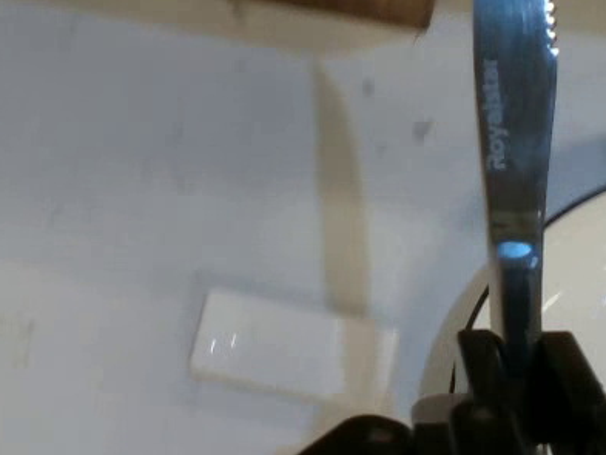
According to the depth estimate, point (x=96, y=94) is 37.2 cm from the camera.
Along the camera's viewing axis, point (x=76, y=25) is 37.7 cm out.
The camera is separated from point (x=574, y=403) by 14.4 cm.
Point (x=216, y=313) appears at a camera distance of 33.4 cm.
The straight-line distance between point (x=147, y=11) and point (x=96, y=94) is 3.9 cm.
